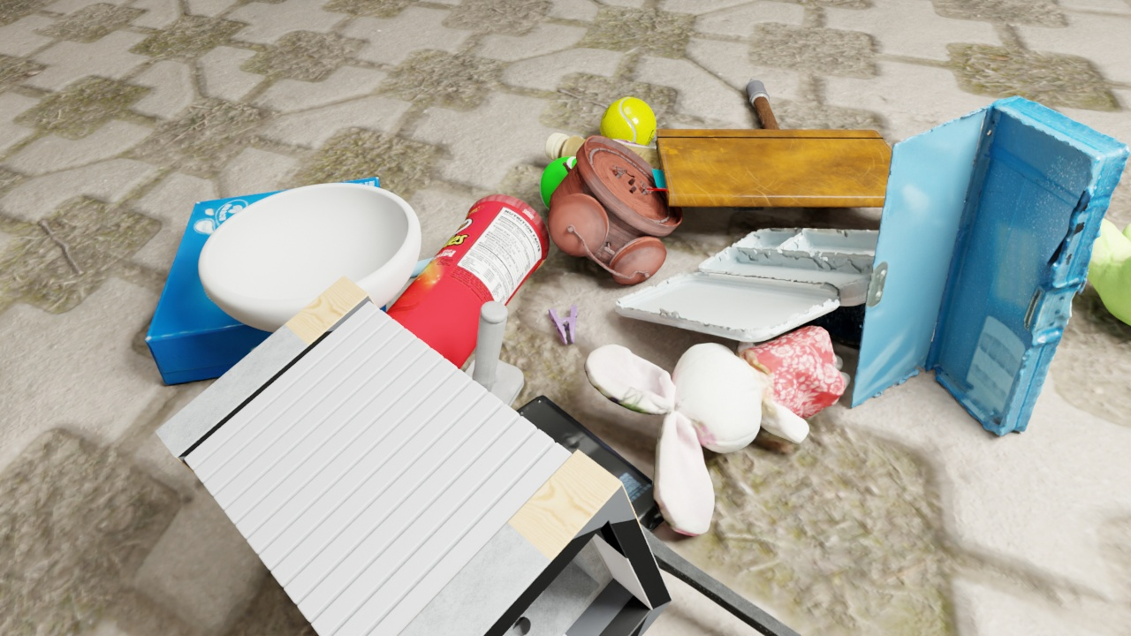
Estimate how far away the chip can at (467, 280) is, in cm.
70.8
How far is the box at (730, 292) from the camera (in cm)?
66.8
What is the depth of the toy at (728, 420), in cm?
59.4
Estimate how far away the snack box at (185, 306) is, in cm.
78.8
